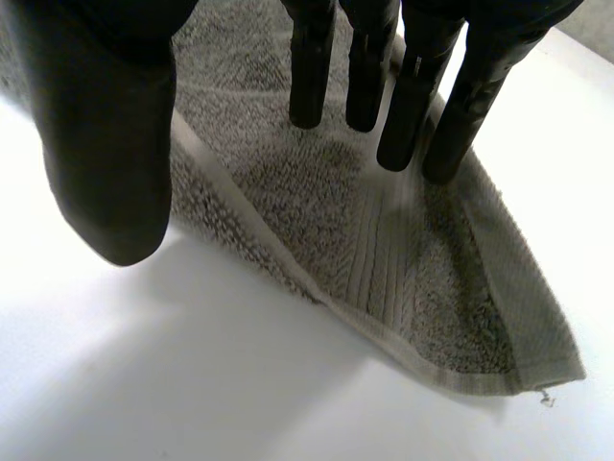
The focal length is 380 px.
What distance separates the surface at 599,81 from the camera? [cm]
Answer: 48.4 centimeters.
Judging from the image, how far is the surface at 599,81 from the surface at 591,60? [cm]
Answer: 6.8 centimeters.
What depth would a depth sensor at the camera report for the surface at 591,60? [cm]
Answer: 52.7 centimeters.
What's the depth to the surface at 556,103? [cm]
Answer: 41.1 centimeters.
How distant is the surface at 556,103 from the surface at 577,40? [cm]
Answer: 24.1 centimeters.
